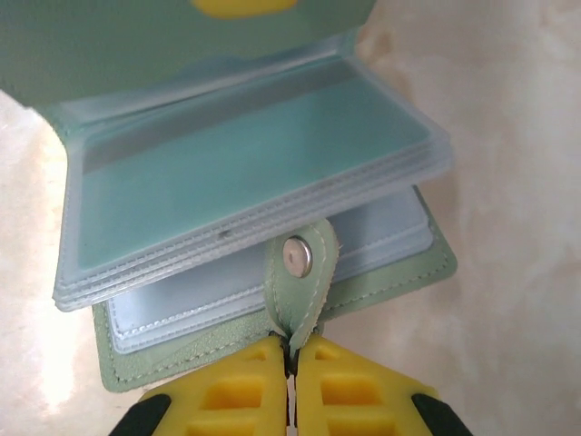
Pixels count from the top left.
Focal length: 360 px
Operator: What's the distance from my viewpoint to the point at 29,124? Roughly is fine. Say it as you would aloud.
Robot: twelve centimetres
Operator: How far from the fanned sleeves located at 245,173 is the point at 198,344? Roughly is fine. Say it as you would aloud.
Robot: five centimetres
Operator: Checking: how far is the fanned sleeves located at 245,173 from my camera right now? Roughly is fine. Say it as you would aloud.
Robot: nine centimetres
Operator: Less than 20 centimetres between the lens and the point at 480,123?
Robot: yep
